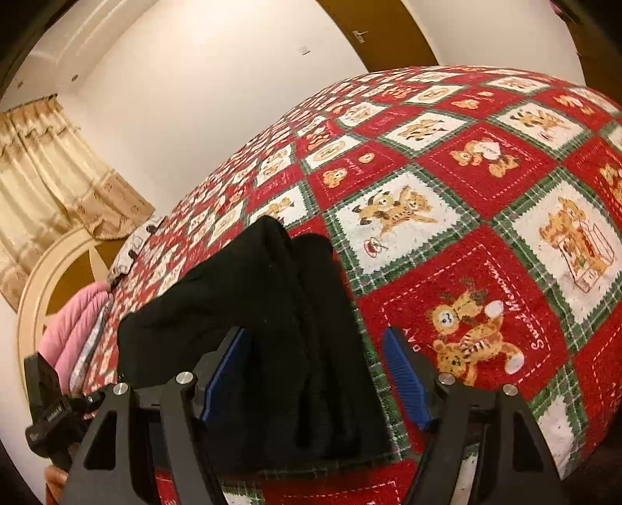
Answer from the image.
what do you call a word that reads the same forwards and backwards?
a palindrome

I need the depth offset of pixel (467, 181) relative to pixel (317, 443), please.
1.9 inches

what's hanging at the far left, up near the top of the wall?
a beige curtain

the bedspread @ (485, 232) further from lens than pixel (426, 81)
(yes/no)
no

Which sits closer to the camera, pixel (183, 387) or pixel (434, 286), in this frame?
pixel (183, 387)

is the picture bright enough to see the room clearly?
yes, it's well lit

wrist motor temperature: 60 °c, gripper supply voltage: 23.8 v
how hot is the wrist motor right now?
60 °c

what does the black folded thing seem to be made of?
soft fabric

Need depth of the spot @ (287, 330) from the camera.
5.0 inches

